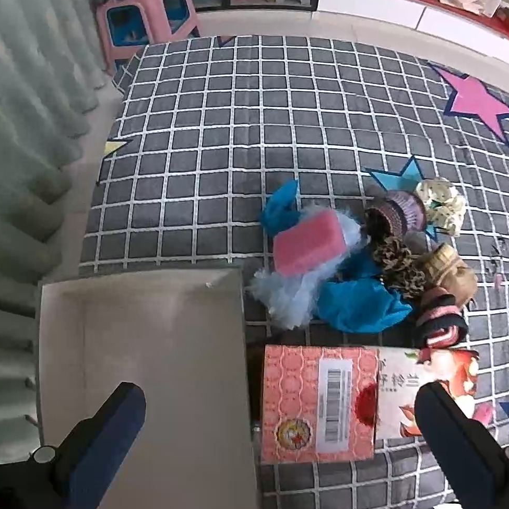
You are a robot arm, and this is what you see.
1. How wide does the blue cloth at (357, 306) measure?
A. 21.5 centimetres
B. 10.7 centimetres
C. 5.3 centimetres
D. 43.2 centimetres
C
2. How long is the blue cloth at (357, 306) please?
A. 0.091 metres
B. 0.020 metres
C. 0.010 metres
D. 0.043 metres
A
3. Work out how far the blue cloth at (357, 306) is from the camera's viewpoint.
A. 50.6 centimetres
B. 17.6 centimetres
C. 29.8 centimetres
C
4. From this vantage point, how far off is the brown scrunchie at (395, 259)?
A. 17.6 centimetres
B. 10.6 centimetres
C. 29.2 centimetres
C
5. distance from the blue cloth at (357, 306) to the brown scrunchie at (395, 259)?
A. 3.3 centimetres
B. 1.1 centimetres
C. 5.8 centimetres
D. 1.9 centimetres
C
